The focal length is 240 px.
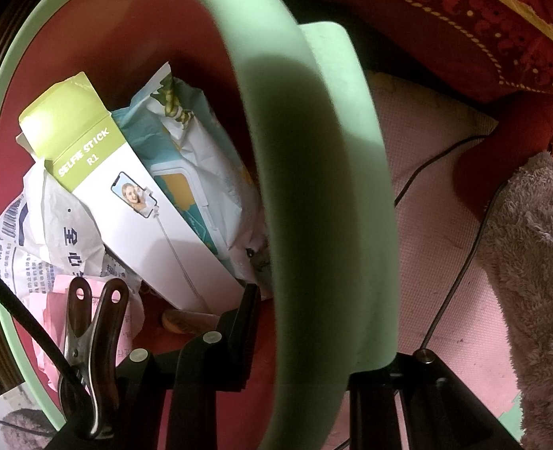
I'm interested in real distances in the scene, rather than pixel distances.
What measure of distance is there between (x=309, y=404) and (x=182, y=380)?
0.036 m

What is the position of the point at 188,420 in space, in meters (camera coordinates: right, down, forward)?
(-0.022, 0.049, 0.044)

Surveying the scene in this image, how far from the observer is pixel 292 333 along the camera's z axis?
0.050 meters

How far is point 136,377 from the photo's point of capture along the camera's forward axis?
2.18 inches

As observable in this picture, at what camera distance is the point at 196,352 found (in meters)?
0.068

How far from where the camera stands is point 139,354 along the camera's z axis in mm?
66

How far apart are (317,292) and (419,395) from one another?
0.052 meters

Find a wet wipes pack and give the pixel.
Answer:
(191, 159)

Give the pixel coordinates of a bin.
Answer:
(323,199)

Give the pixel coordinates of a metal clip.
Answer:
(93, 338)

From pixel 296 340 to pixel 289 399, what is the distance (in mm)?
17

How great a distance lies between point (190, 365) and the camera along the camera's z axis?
6.2 centimetres

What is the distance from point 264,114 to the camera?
0.157 ft

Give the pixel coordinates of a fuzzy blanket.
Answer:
(540,279)

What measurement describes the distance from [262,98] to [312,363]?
59 mm

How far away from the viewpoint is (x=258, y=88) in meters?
0.047

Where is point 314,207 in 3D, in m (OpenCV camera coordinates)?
(0.008, -0.003, 0.049)

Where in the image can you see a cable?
(456, 282)

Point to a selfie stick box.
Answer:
[124,199]

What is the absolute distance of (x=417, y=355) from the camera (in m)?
0.067
